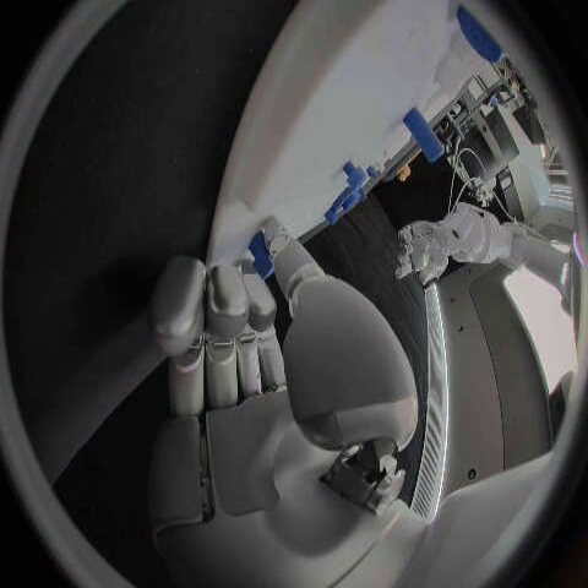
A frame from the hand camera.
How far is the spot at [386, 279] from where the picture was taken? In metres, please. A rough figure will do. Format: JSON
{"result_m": 1.32}

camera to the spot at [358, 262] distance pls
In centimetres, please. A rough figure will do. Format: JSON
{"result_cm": 111}

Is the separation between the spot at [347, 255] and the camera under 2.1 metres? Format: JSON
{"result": true}

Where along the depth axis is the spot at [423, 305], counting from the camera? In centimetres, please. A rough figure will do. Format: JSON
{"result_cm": 190}

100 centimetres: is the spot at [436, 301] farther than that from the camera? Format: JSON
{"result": true}

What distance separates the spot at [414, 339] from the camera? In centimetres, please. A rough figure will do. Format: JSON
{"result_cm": 127}

